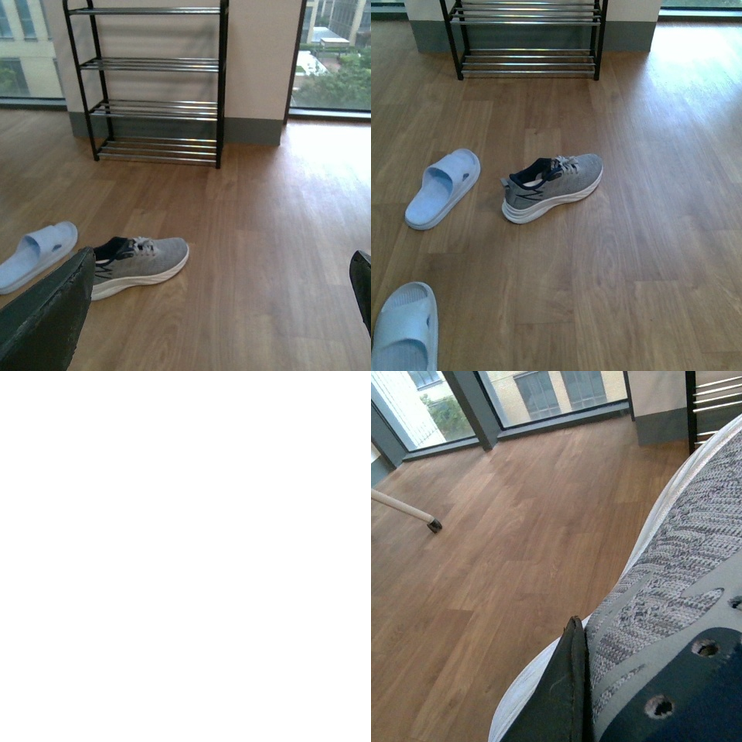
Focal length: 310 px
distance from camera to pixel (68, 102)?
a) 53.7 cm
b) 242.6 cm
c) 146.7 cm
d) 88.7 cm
c) 146.7 cm
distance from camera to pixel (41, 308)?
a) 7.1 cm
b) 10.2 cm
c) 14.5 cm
a) 7.1 cm
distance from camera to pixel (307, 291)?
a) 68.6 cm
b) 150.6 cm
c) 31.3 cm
a) 68.6 cm
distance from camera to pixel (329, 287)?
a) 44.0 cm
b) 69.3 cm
b) 69.3 cm
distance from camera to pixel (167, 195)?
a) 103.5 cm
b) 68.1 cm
a) 103.5 cm
